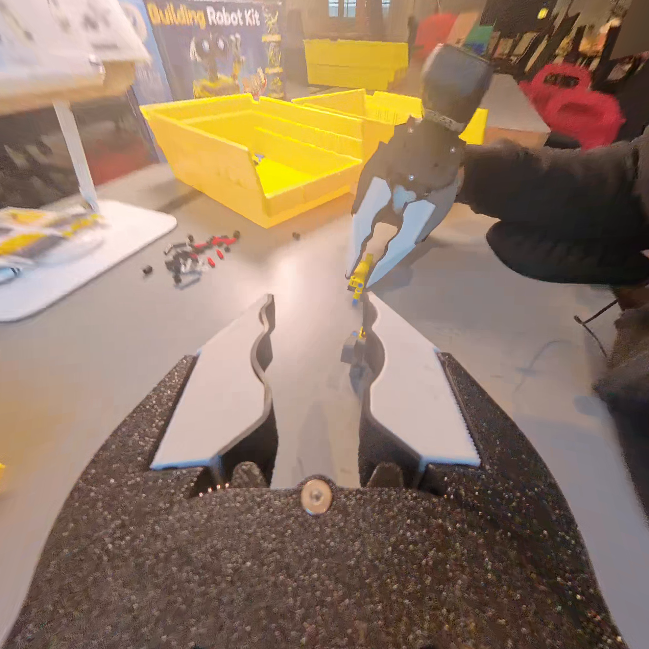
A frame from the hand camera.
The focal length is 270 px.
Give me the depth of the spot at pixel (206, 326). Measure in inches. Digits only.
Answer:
10.2
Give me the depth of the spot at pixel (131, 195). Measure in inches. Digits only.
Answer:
17.6
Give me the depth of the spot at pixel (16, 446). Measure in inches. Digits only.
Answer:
7.2
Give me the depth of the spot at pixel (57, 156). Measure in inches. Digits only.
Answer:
76.5
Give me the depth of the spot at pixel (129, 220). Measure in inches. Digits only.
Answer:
15.1
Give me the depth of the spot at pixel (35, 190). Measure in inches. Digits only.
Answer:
68.7
